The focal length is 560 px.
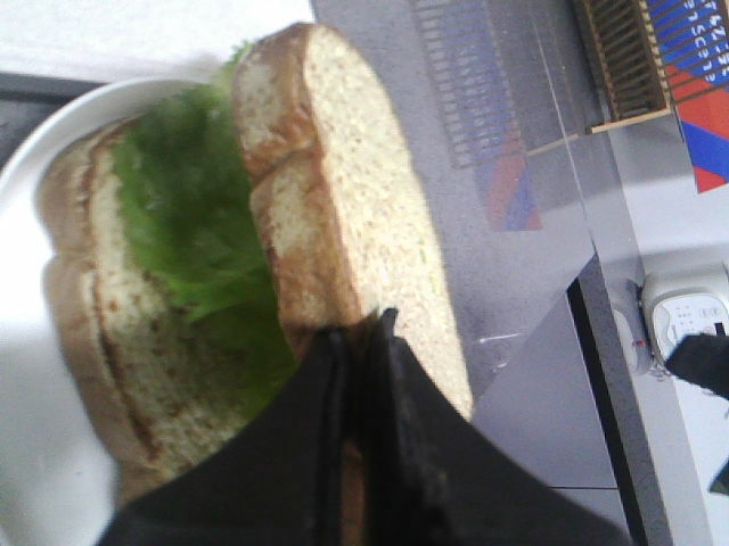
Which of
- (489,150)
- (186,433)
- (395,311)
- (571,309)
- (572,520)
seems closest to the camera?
(572,520)

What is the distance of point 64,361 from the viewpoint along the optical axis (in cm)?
15.3

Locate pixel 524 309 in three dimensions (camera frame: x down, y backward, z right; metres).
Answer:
(0.058, -0.517, 0.147)

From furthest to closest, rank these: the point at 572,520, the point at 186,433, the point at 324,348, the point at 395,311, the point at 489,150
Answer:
the point at 489,150 → the point at 186,433 → the point at 395,311 → the point at 324,348 → the point at 572,520

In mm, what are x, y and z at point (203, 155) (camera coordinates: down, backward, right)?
(-27, -162, -47)

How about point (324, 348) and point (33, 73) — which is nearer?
point (324, 348)

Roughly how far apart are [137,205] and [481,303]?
0.32m

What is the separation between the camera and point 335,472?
0.09 meters

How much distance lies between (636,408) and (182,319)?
863 millimetres

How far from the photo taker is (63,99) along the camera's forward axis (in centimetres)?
17.0

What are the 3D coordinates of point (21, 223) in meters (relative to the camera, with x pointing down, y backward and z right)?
(-0.007, -0.151, -0.092)

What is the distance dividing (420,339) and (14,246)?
0.11m

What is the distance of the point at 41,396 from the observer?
0.15 meters

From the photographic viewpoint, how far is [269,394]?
17.7 cm

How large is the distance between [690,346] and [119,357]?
0.25 metres

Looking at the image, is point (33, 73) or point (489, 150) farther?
point (489, 150)

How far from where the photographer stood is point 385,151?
0.16 metres

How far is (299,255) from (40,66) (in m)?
0.11

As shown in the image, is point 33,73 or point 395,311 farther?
point 33,73

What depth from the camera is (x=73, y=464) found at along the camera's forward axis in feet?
0.49

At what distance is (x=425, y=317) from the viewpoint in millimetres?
166

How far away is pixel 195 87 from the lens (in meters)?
0.18

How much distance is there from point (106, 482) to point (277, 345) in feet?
0.19
